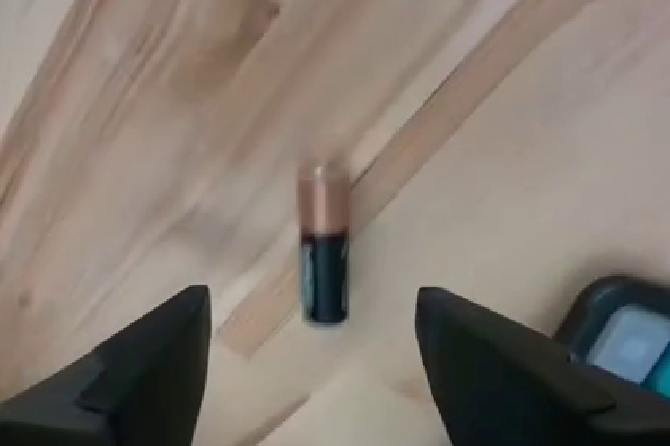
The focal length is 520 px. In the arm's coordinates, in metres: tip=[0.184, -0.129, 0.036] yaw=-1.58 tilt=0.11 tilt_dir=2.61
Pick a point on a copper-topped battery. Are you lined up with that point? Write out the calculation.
Copper-topped battery: at (325, 187)
Going straight down, the gripper lands at: (317, 220)
Gap right in the picture ≈ 0.002 m
Gap up in the picture ≈ 0.009 m
Picture right, in the arm's axes = (cos(yaw), sin(yaw)) = (cos(-1.58), sin(-1.58)) = (-0.009, -1.000)
Picture up, in the arm's axes = (-sin(yaw), cos(yaw)) = (1.000, -0.009)
Move = gap right × picture right + gap up × picture up = 0.002 × (-0.009, -1.000) + 0.009 × (1.000, -0.009) = (0.009, -0.002) m
New position = tip + move = (0.184, -0.129) + (0.009, -0.002) = (0.193, -0.131) m
Length of the move = √(0.009² + (-0.002)²) = 0.009 m
Lined up (within 0.02 m)? 0.009 < 0.02, so yes
